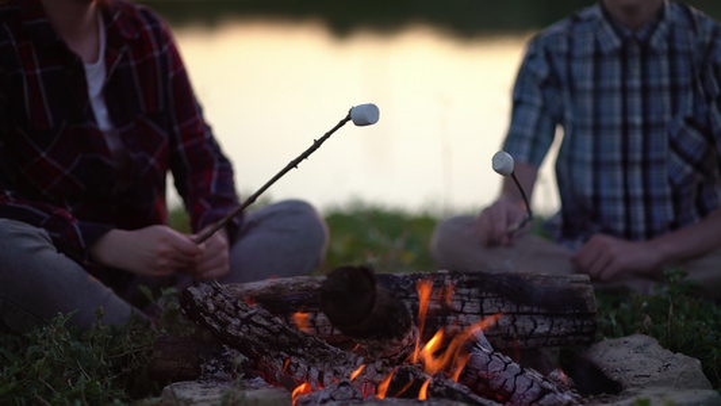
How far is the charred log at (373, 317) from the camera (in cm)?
191.9
